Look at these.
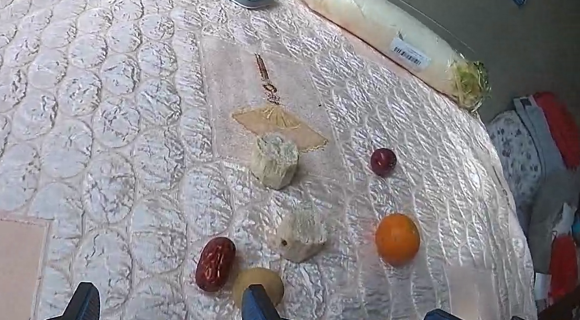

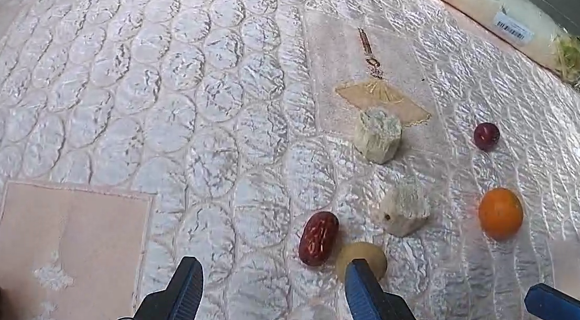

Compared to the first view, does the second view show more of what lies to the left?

yes

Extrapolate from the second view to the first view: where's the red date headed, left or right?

left

